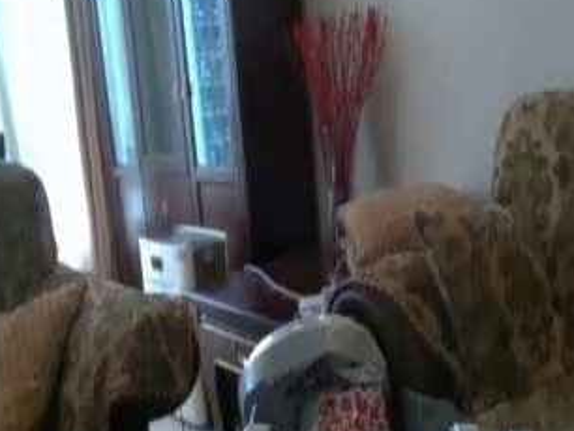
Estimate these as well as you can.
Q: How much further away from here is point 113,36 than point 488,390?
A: 2.13 m.
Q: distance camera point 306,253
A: I'd say 2.64 m.
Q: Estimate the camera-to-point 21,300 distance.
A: Roughly 1.84 m from the viewpoint.
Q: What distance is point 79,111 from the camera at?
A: About 3.92 m from the camera.
